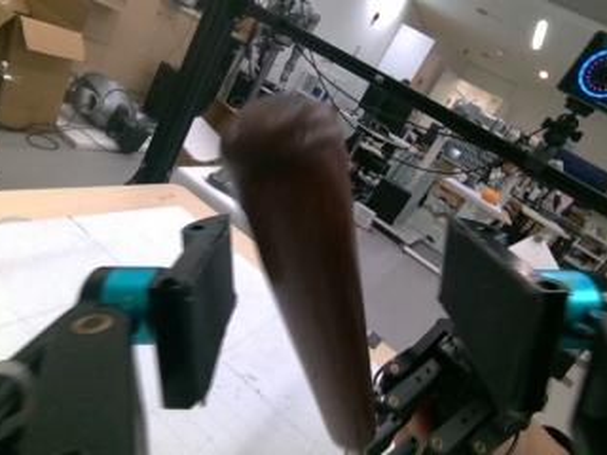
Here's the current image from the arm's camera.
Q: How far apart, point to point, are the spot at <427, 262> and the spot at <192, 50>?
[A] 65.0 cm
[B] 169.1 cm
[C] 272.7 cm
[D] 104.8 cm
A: C
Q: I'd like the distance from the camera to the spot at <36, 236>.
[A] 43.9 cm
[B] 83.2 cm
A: A
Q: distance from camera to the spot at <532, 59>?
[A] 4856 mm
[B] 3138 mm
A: A
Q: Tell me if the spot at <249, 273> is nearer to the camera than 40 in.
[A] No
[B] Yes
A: B
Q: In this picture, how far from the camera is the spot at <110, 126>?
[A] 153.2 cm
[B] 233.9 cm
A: B
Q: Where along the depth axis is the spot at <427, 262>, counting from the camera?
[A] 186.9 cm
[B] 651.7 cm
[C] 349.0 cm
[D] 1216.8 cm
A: C
